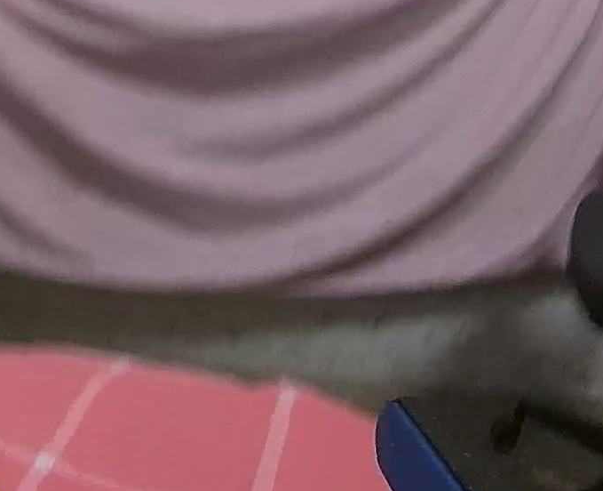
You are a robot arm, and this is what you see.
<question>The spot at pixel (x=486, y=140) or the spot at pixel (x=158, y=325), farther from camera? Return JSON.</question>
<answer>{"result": "spot at pixel (x=158, y=325)"}</answer>
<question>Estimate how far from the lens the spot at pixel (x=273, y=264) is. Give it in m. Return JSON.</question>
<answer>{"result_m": 0.997}</answer>
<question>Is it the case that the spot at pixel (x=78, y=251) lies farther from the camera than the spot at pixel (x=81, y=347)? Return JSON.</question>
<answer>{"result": false}</answer>
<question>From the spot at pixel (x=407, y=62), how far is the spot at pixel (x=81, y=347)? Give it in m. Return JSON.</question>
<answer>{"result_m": 0.934}</answer>
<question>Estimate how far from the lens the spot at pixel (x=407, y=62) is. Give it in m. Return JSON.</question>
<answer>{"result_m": 0.895}</answer>
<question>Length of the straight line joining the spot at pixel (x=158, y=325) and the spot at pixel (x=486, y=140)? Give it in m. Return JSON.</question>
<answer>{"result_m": 0.774}</answer>
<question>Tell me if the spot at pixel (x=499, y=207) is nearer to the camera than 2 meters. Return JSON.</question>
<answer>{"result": true}</answer>
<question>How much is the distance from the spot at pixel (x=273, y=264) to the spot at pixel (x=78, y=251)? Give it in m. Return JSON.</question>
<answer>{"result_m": 0.376}</answer>
